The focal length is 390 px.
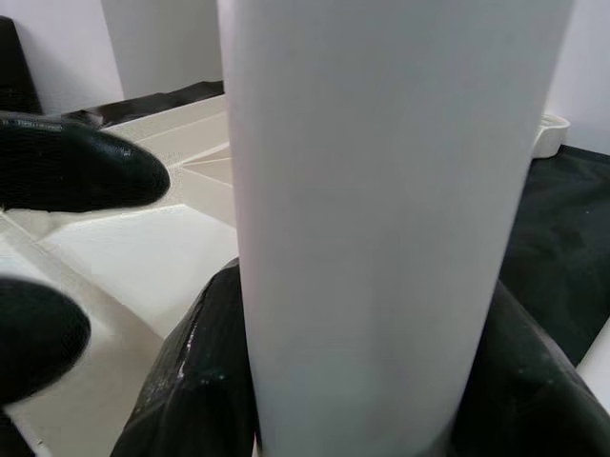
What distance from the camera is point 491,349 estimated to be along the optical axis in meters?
0.058

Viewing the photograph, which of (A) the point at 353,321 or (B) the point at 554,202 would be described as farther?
(B) the point at 554,202

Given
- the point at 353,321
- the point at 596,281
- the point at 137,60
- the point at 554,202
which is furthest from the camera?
the point at 137,60

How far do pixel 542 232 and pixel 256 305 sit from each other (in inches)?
12.62

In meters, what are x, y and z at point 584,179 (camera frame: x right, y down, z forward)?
(0.284, -0.044, 0.390)

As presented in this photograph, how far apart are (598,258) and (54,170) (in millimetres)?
333

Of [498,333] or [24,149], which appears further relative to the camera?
[24,149]

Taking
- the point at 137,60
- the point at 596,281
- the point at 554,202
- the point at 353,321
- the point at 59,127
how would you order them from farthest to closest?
the point at 137,60
the point at 554,202
the point at 596,281
the point at 59,127
the point at 353,321

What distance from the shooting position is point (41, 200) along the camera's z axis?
0.104m

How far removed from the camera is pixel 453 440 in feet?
0.210

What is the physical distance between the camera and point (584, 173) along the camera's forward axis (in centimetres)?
39.1

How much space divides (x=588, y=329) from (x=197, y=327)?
0.237 m

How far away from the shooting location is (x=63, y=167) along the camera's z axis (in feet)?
0.331

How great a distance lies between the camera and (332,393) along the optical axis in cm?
5.5

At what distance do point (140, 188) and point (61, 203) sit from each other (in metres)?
0.021

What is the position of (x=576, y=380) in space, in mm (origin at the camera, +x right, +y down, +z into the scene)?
(39, 23, 56)

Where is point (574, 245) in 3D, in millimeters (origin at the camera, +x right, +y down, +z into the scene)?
(206, 17, 294)

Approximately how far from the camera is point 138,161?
0.104 meters

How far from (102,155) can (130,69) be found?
953 millimetres

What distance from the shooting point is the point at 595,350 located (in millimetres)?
201

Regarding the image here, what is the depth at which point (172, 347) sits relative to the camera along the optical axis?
61mm

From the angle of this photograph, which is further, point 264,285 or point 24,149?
point 24,149

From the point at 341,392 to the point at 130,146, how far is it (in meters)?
0.086
